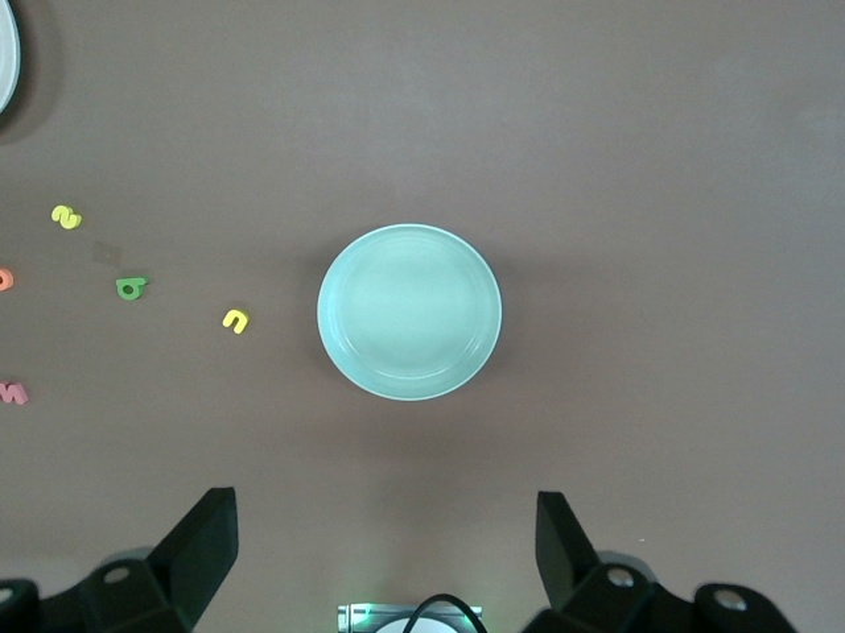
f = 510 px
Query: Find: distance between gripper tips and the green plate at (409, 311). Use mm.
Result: 414 millimeters
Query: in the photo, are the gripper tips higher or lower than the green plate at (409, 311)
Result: lower
